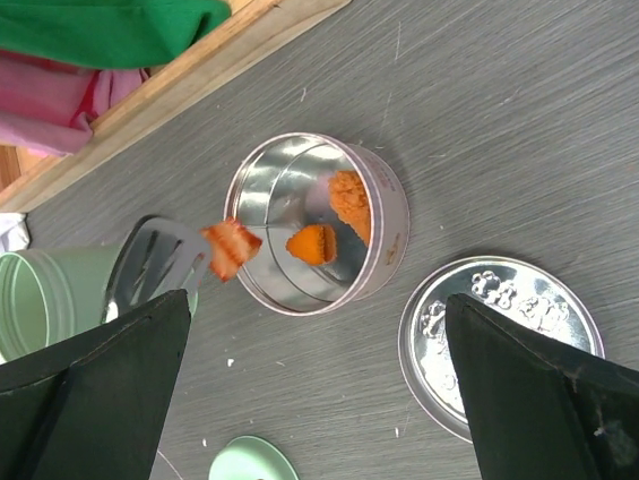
If the robot turned its wrist camera as little as possible so that the round metal tin at [510, 285] ended up dead centre, would it turn right or left?
right

Counting pixel columns from the left edge, does the round metal tin at [510, 285] come after the middle column?
yes

